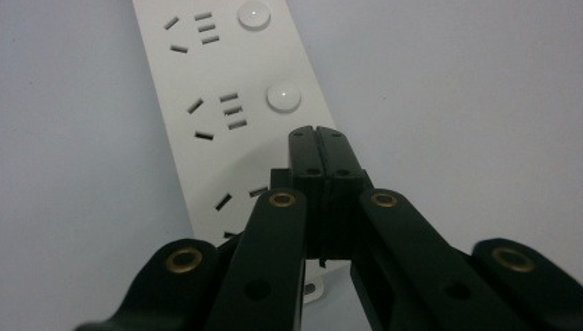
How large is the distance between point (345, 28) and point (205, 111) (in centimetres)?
10.2

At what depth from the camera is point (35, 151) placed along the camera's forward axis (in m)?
0.15

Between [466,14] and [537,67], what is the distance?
5.2 centimetres

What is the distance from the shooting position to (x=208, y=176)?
0.12 metres

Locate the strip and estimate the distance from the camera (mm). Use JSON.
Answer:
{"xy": [228, 83], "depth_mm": 131}

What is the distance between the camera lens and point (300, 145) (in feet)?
0.32

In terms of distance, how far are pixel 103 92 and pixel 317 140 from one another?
0.12 meters

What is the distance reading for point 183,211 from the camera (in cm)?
14.4

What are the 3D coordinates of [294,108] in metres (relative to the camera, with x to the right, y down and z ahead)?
(0.002, -0.025, 0.131)

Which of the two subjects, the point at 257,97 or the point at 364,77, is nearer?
the point at 257,97

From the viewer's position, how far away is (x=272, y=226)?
2.66 inches

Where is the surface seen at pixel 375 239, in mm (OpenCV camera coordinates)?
(19, 16, 67)

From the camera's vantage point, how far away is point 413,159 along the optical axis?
6.30 inches

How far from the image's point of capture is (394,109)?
16.7cm

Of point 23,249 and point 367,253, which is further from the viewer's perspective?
point 23,249

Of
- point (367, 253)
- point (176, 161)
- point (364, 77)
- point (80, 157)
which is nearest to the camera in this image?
point (367, 253)

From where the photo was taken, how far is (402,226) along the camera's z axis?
0.220 feet

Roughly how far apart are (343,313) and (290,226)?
0.308 feet
